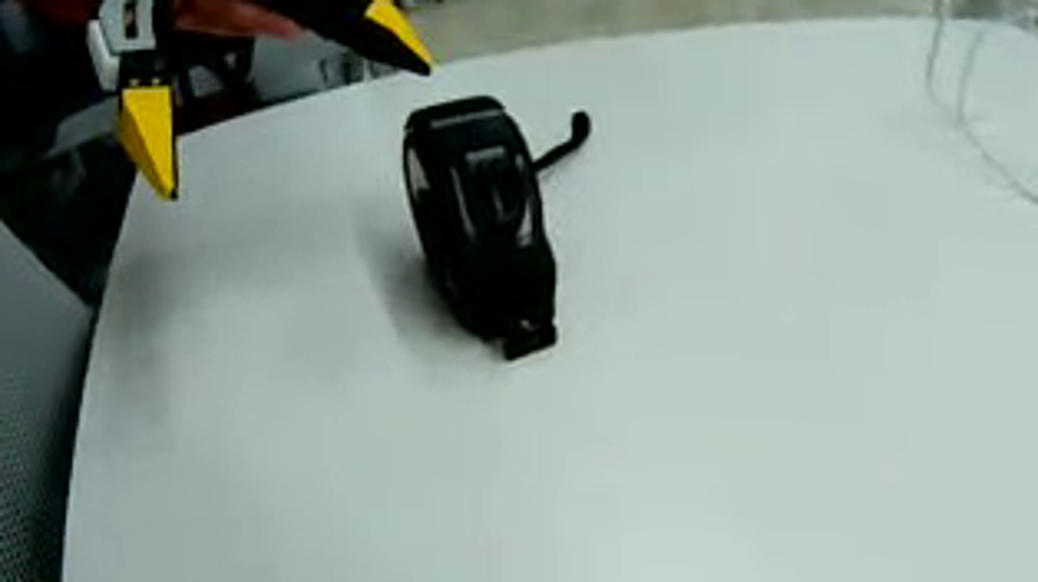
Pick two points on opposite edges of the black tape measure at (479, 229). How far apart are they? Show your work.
Actual size: about 9.2 cm
Endpoints: (463, 327), (501, 108)
Size in pixels = sqrt((501 - 463)^2 + (327 - 108)^2) = 222 px
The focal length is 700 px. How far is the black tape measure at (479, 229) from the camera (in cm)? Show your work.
Distance from the camera = focal length * actual size / size in pixels = 700 * 9.2 / 222 = 29.0 cm
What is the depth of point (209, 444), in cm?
24.4
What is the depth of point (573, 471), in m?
0.234
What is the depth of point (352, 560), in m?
0.206
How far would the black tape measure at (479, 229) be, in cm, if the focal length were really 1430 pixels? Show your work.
Distance from the camera = focal length * actual size / size in pixels = 1430 * 9.2 / 222 = 59.3 cm
